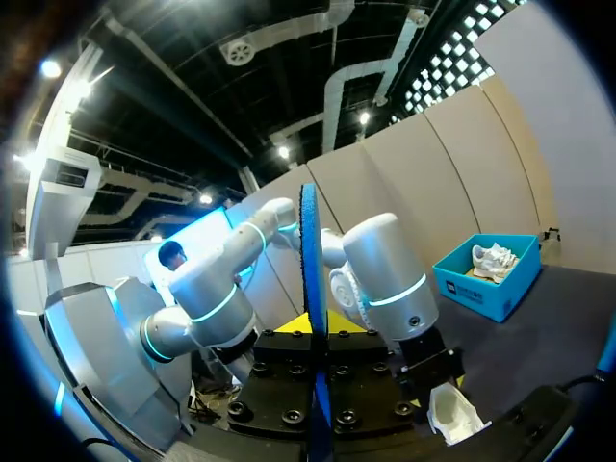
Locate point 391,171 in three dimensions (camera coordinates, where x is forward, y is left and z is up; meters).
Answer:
(1.941, -0.721, 0.673)

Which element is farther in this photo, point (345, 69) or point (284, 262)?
point (345, 69)

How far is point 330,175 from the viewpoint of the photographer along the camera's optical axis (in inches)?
77.11

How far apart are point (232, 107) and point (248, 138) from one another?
1.33 metres

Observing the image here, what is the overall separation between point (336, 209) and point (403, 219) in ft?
2.35

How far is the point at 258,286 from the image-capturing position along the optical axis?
205.2cm

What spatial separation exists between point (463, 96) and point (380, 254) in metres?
2.28

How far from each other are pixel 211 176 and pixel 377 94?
544.0cm

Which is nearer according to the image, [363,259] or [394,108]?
[363,259]

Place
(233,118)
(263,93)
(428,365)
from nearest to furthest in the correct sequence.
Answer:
(428,365)
(263,93)
(233,118)

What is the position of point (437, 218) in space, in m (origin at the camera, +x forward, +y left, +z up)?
(1.895, -1.226, 0.187)

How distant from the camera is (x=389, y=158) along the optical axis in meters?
1.92

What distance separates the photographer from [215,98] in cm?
305.6

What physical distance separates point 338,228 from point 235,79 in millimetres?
3659

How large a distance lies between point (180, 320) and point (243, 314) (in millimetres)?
139

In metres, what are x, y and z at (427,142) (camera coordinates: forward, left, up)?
(1.769, -1.123, 0.993)

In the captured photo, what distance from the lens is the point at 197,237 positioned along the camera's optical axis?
1.62 meters

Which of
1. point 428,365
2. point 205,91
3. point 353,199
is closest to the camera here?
point 428,365

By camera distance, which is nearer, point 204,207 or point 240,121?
point 240,121

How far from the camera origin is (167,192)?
4.40 metres

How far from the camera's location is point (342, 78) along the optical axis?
355.7 centimetres

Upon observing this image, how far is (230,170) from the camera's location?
17.753 ft

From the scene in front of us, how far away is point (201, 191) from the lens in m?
5.35
